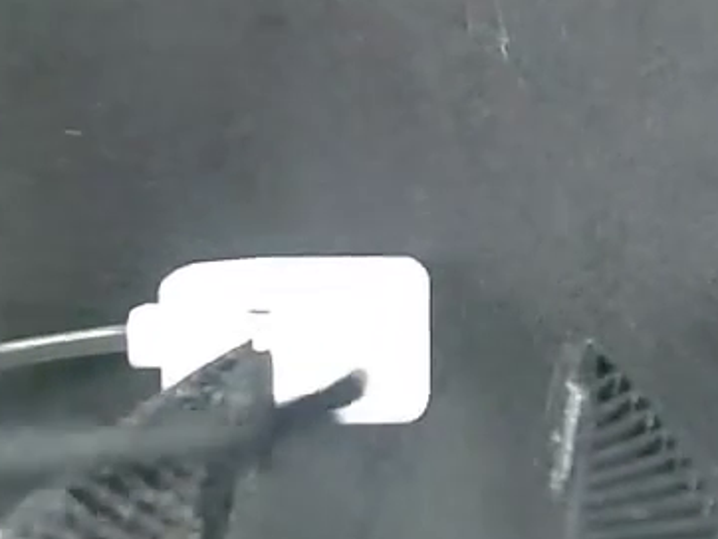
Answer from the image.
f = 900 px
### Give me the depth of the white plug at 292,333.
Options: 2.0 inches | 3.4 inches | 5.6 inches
5.6 inches

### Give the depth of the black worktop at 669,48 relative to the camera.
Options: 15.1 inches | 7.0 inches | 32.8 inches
7.0 inches

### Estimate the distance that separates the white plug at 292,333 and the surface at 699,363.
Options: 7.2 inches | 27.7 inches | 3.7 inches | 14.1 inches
3.7 inches

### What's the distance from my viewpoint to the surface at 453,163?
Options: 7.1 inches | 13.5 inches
7.1 inches

